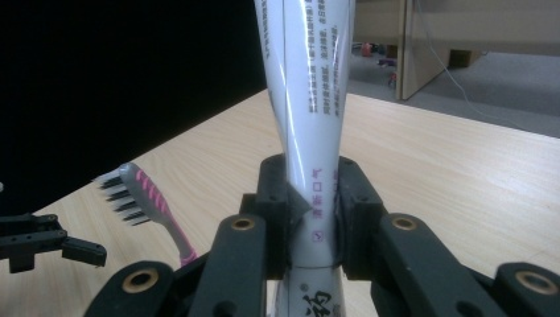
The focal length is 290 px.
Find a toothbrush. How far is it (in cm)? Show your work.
Location: (131, 190)
Edges: (136, 225), (165, 203)
Apparent size = sqrt((165 - 136)^2 + (225 - 203)^2) = 36 px
Physical size: about 1.5 cm
Depth = focal length * physical size / apparent size = 290 * 1.5 / 36 = 12.1 cm
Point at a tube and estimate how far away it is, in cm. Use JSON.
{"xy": [316, 98], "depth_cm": 8.0}
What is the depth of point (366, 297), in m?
0.237
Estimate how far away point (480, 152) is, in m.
0.347
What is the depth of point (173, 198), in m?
0.393
